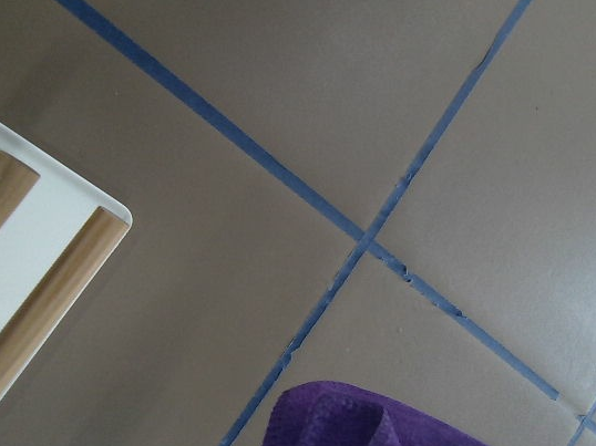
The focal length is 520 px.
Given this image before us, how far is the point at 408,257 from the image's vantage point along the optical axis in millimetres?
429

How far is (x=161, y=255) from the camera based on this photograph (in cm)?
33.8

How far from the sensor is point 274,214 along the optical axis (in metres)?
0.368

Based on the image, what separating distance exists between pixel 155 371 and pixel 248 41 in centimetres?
23.0

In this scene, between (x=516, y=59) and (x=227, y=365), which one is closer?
(x=227, y=365)

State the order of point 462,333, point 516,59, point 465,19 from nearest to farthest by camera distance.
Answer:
point 465,19
point 516,59
point 462,333

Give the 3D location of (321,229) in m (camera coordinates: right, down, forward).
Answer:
(0.018, 0.005, 0.388)

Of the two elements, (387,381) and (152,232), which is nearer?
(152,232)

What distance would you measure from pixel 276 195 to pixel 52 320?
7.20 inches

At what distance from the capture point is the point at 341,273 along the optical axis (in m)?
0.403

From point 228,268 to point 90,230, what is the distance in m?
0.148

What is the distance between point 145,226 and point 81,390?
11.6 centimetres

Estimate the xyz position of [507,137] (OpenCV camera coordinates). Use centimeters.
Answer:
(18.3, -7.4, 45.1)

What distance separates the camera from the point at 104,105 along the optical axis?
1.005 feet

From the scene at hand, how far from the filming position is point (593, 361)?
0.573 m

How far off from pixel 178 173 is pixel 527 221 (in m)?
0.329

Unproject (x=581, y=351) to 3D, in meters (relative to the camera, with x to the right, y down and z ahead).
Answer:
(0.310, 0.141, 0.558)

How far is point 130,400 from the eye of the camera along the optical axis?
34.8 centimetres

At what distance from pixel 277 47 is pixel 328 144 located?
7.6cm

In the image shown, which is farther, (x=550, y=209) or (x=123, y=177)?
(x=550, y=209)

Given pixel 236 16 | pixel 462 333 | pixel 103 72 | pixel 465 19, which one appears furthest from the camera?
pixel 462 333

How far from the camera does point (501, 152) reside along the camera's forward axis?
0.451 m

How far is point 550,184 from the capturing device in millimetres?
485
